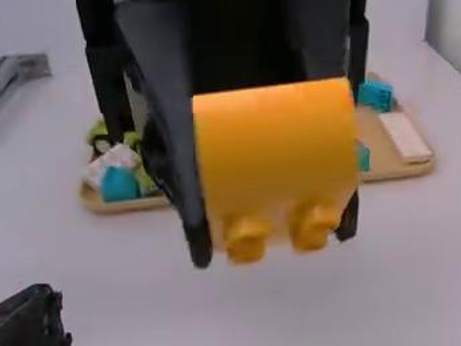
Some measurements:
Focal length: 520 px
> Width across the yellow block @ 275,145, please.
3.0 cm.
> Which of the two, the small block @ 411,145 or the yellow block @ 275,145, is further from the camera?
The small block.
